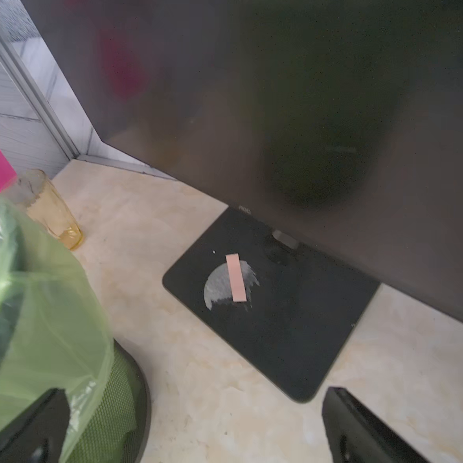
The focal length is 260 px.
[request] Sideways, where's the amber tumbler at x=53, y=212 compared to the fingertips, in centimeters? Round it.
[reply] 25 centimeters left
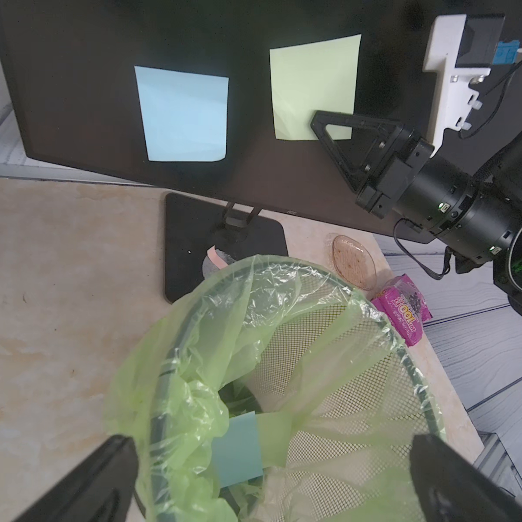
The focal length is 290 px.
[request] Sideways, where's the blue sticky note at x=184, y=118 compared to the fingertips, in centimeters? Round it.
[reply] 7 centimeters left
